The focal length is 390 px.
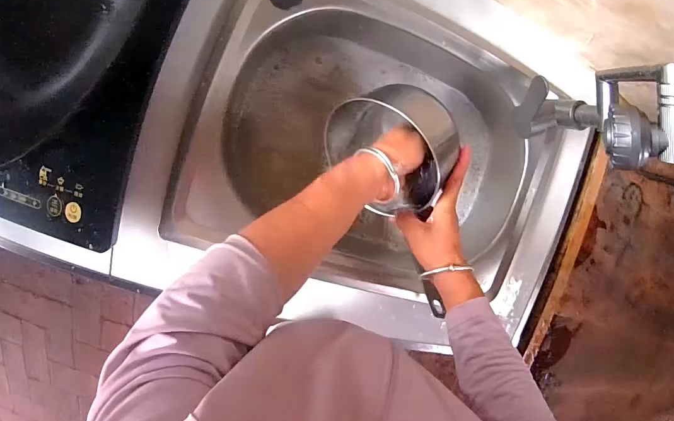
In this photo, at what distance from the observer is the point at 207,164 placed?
1.342 ft

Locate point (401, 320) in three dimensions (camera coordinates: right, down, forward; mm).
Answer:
(83, 145, 493)

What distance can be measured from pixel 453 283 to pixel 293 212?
17.4cm

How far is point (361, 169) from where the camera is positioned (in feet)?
1.145

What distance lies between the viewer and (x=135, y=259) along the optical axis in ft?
1.391

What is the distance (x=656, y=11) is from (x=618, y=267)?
508 mm

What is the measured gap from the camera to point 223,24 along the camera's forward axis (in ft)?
1.263

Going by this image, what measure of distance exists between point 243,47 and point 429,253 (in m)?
0.300

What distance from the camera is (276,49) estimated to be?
51.0cm

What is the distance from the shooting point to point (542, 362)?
59.4 centimetres

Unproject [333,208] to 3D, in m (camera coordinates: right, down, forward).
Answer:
(-0.003, -0.002, 0.326)

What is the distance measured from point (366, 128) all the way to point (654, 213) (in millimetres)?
624

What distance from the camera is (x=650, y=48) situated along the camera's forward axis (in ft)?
1.123

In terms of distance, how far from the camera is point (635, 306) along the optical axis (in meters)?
0.642

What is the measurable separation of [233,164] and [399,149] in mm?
280

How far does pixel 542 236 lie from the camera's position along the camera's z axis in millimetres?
530

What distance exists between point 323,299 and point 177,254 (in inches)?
7.78

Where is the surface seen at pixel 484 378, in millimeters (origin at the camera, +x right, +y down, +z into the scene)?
(137, 161, 326)
